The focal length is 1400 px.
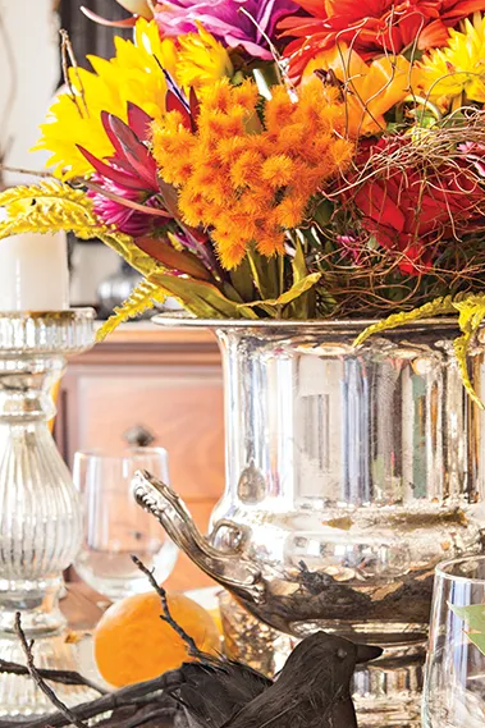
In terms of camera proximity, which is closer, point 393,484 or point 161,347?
point 393,484

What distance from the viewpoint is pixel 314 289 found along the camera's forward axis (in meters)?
0.79

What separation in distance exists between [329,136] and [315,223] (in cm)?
6

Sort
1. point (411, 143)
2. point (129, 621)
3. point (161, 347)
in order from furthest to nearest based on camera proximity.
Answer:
point (161, 347), point (129, 621), point (411, 143)

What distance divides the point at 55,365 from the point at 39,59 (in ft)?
6.66

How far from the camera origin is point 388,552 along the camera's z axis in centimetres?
78

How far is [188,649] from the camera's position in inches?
31.4

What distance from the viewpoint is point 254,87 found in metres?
0.73

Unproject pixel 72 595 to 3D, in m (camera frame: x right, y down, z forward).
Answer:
(-0.15, 0.21, 1.27)

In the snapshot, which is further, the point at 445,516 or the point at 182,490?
the point at 182,490

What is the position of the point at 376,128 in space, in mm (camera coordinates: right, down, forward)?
(71, -124, 742)

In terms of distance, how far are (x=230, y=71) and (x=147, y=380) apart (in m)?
1.69

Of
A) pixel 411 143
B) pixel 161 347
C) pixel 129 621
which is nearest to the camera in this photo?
pixel 411 143

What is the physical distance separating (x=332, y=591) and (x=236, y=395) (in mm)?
132

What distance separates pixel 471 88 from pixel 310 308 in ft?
0.50

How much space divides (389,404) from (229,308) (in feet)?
0.35

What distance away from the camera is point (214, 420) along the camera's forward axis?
7.96 feet

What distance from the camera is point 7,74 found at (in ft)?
9.65

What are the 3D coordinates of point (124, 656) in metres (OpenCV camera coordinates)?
(-0.08, 0.19, 0.92)

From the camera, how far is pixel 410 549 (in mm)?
780

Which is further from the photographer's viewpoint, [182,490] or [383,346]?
[182,490]

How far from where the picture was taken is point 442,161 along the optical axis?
2.33 feet

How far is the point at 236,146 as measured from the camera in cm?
70
